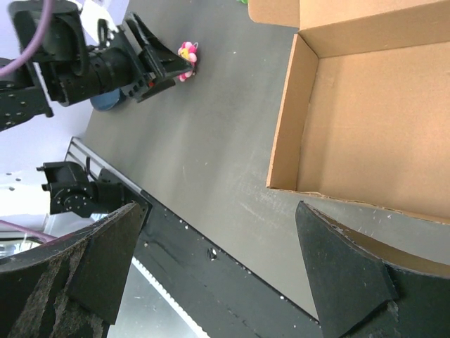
What is the depth gap between the gripper fingertips and the box located at (363,132), along the approach direction only (cm)? Leave out the unit. -> 15.2
how far left or right do the fingers have to go to be in line with the box located at (363,132)
In cm, please. -> 16.0 right
left shift needed to align gripper with the pink flower plush located at (188,51)? (yes/no) -> yes
By how much should the gripper move forward to bring its tips level with the pink flower plush located at (188,51) (cm)? Leave out the unit. -> 39.8
